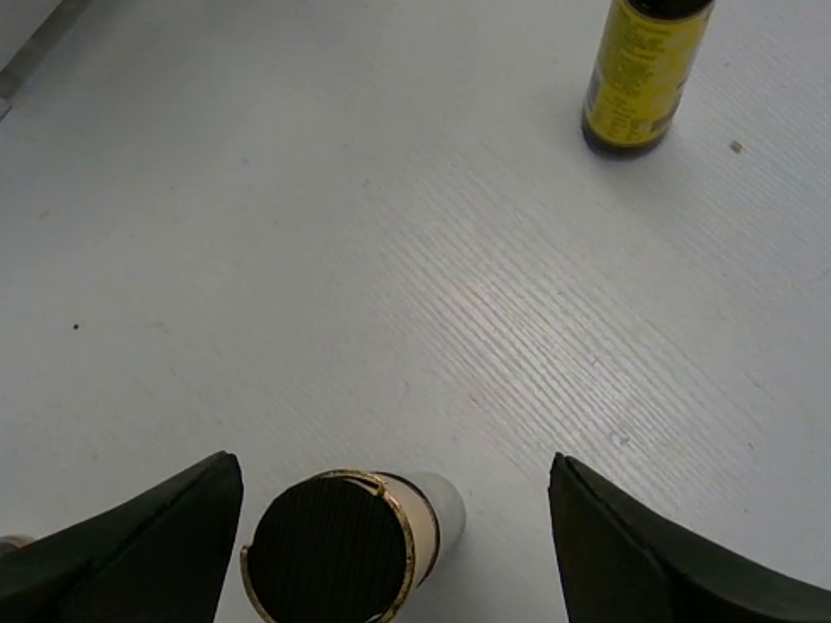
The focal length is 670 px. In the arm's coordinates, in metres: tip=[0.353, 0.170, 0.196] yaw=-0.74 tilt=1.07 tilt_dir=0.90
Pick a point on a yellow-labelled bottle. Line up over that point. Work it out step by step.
Yellow-labelled bottle: at (650, 68)
Going straight down, the gripper lands at: (415, 480)
Gap right in the picture ≈ 0.085 m
Gap up in the picture ≈ 0.168 m
Picture right, in the arm's axes = (cos(yaw), sin(yaw)) = (cos(-0.74), sin(-0.74)) = (0.738, -0.674)
Picture up, in the arm's axes = (-sin(yaw), cos(yaw)) = (0.674, 0.738)
Move = gap right × picture right + gap up × picture up = 0.085 × (0.738, -0.674) + 0.168 × (0.674, 0.738) = (0.176, 0.067) m
Target = tip + move = (0.353, 0.170) + (0.176, 0.067) = (0.529, 0.237) m
Length of the move = √(0.176² + 0.067²) = 0.188 m
Already lined up (within 0.02 m)? 0.188 ≥ 0.02, so no
